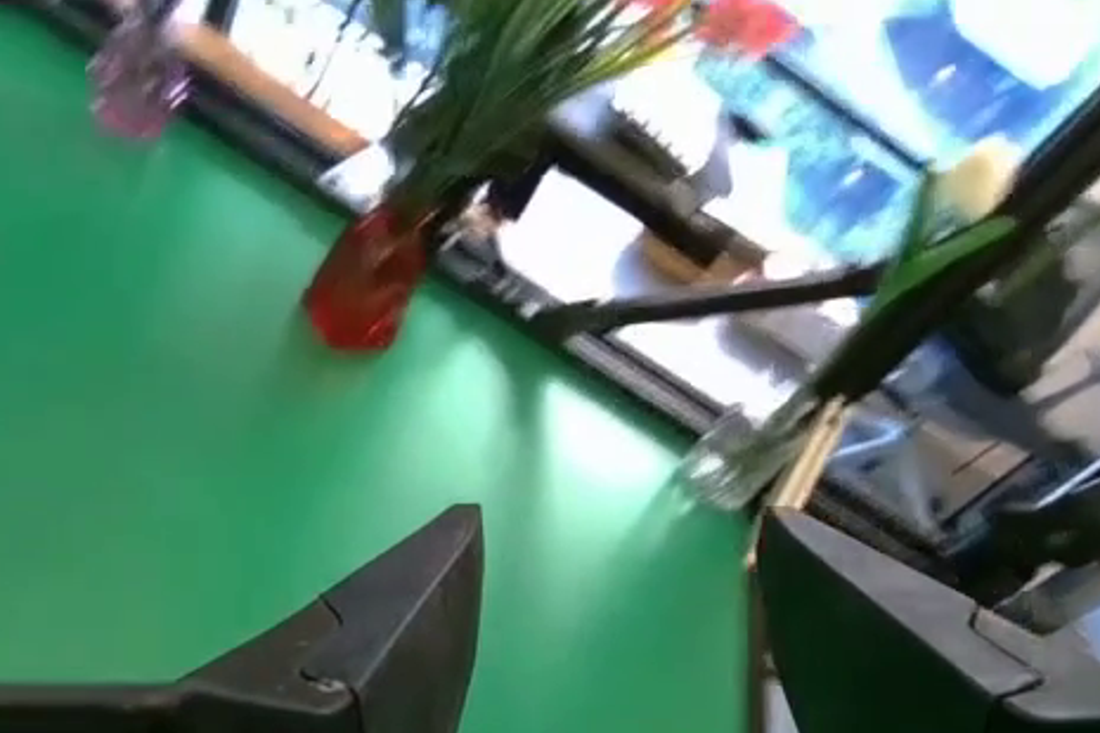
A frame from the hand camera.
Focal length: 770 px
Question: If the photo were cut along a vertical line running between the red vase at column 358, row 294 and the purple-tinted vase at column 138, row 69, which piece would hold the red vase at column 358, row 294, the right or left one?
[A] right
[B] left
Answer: [A]

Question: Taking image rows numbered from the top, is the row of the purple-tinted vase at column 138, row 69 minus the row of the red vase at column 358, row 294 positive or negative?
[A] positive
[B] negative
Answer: [B]

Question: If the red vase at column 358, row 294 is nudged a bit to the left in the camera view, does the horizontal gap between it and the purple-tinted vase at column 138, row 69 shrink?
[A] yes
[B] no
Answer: [A]

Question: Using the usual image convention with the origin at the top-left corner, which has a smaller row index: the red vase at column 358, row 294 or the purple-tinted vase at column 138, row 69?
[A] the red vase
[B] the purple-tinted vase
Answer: [B]

